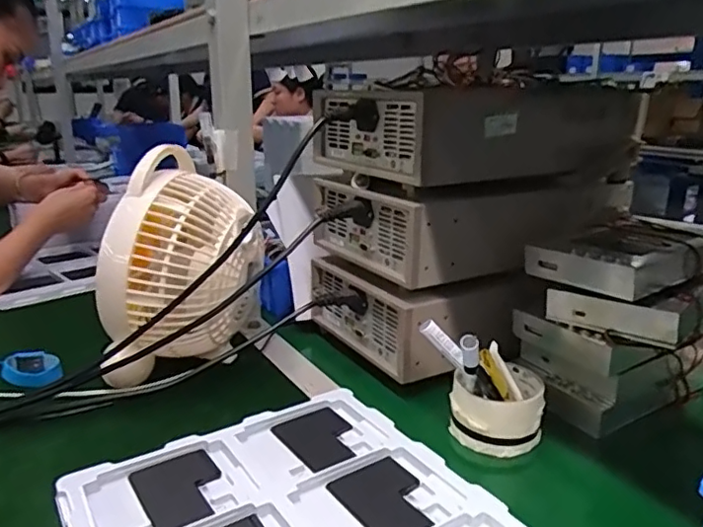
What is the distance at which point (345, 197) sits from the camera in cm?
68.4

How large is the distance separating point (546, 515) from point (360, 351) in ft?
0.842

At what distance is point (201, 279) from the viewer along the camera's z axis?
0.573m

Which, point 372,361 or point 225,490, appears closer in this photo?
point 225,490

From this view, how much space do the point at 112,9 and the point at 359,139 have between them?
111.7 centimetres

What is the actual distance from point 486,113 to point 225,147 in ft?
1.071

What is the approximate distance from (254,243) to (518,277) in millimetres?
297

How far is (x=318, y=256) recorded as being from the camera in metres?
0.784

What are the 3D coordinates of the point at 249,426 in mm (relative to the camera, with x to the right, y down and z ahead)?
(-96, 154, 547)

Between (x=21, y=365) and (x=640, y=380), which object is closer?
(x=640, y=380)

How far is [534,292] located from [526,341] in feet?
0.180

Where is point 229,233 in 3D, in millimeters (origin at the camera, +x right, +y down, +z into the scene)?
(-127, -31, 606)

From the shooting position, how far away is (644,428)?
0.600m

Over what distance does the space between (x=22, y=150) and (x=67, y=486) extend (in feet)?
6.160

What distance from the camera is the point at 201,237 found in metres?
0.613

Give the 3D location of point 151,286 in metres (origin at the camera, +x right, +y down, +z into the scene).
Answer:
(-0.198, 0.023, 0.576)

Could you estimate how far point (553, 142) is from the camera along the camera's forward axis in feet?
2.090

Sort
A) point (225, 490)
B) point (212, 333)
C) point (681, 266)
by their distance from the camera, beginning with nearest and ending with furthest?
1. point (225, 490)
2. point (681, 266)
3. point (212, 333)

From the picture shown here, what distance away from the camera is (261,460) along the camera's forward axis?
54.2 centimetres

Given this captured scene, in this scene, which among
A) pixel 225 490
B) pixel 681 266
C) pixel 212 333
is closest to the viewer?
pixel 225 490

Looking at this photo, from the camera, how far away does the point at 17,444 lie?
0.533 meters

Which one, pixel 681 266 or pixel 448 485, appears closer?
pixel 448 485

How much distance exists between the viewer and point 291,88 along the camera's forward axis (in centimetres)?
208.0
